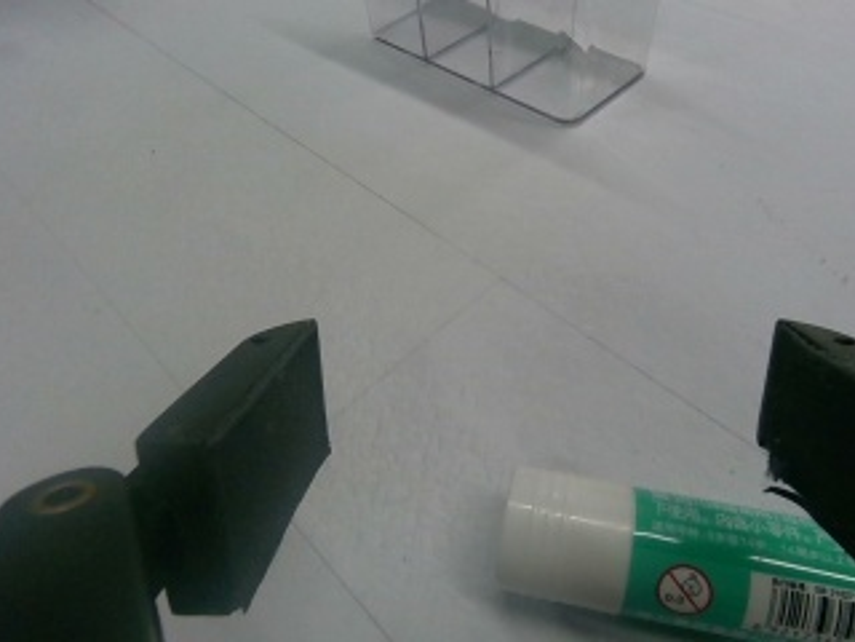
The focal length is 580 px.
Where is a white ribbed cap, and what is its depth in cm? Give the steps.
Pixel: (567, 517)
Opposite edges: (502, 526), (628, 551)
Apparent span = √((628 - 502)² + (551 - 526)²) = 128 px
Physical span ≈ 2.6 cm
Distance = focal length · physical span / apparent span = 580 · 2.6 / 128 = 11.8 cm
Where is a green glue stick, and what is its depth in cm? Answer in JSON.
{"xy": [709, 568], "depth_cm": 11.3}
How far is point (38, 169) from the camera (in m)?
0.239
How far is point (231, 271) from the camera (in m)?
0.198
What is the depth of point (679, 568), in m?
0.113
